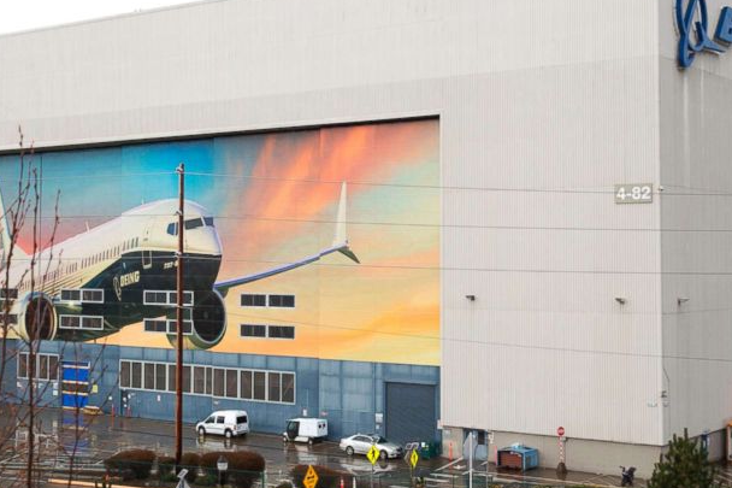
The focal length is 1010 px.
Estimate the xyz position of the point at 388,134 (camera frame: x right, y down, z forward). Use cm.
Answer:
(110, -545, 5037)

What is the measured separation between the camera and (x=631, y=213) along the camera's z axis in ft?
143

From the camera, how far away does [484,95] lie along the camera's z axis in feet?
154

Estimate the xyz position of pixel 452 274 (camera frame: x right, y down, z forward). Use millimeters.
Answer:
(3996, 1395, 47566)

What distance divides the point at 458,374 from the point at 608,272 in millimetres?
8379

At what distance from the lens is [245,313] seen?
54562mm

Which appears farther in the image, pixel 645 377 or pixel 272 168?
pixel 272 168

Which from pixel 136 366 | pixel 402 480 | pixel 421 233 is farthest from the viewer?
pixel 136 366

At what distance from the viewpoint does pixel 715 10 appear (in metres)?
47.8

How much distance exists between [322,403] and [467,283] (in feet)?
35.2

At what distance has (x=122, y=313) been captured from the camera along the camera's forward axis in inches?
2314

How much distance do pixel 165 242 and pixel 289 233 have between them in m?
8.20

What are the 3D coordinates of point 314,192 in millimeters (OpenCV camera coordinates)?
(-2660, -2685, 52401)

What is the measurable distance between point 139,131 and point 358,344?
59.6ft

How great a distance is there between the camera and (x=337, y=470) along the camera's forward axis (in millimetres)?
44531

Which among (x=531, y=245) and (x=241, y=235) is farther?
(x=241, y=235)

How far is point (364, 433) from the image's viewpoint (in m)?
50.4

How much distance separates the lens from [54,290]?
61.9 metres

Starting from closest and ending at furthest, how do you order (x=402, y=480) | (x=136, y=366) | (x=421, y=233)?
(x=402, y=480) < (x=421, y=233) < (x=136, y=366)

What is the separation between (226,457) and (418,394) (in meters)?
10.3

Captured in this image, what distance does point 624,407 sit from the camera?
43000mm

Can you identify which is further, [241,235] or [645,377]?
[241,235]

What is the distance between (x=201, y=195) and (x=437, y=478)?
71.7ft
